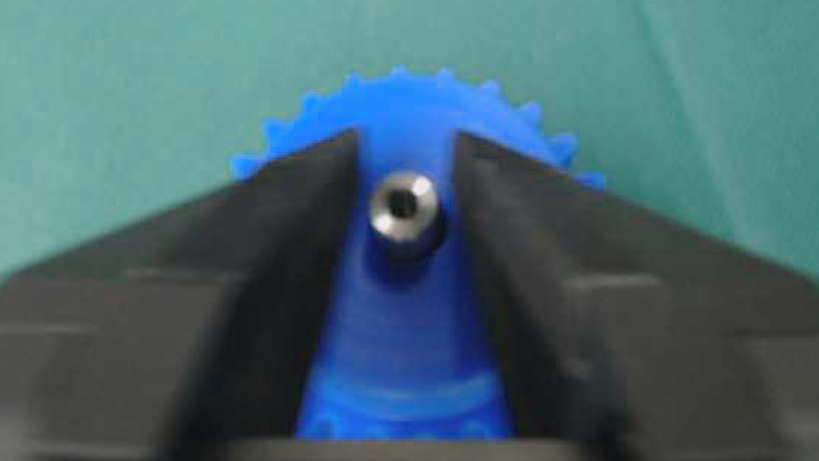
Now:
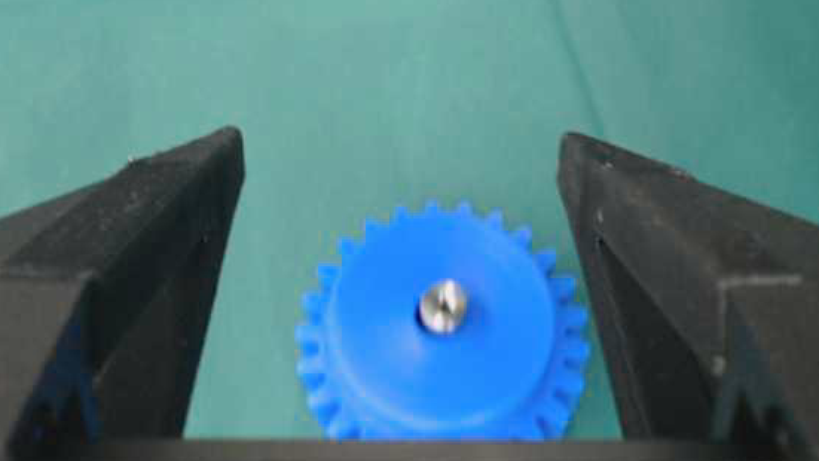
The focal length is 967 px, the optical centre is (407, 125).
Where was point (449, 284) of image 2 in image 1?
[414, 180]
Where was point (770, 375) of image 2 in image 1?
on the gripper
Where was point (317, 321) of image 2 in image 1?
hidden
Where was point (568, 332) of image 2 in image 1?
hidden
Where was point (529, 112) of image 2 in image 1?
out of view
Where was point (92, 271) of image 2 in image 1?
on the gripper
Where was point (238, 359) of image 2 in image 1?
hidden
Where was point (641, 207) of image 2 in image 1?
on the gripper
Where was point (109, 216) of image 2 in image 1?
on the gripper
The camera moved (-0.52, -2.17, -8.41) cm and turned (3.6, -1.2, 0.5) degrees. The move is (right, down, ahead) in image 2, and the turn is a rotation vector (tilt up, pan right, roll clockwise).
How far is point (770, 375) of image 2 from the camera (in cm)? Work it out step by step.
In image 1: it moves with the camera, so can't triangulate
Depth ≈ 8.8 cm
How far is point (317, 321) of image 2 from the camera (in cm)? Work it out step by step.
In image 1: hidden, so can't triangulate
Depth ≈ 26.3 cm
